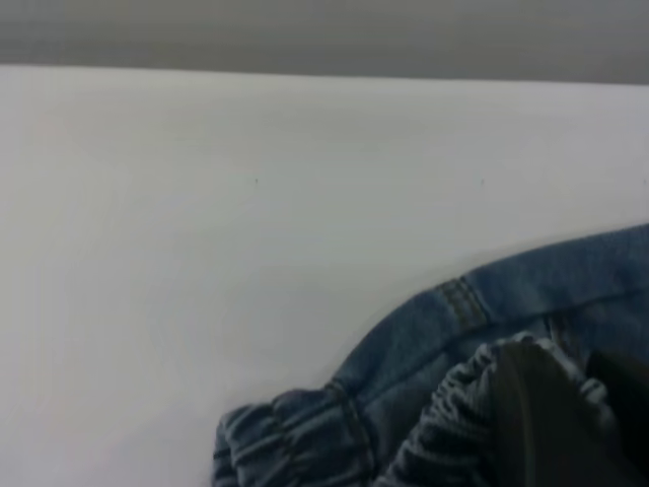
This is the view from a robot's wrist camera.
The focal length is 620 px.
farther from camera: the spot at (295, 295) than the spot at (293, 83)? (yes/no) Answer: no
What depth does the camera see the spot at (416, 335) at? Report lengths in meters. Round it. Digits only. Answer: 0.22
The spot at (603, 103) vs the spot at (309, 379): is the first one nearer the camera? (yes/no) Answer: no
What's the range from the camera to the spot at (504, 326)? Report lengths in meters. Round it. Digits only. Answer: 0.23
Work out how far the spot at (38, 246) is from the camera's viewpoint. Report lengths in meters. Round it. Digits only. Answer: 0.24
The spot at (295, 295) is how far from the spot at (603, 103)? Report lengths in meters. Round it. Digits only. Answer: 0.16
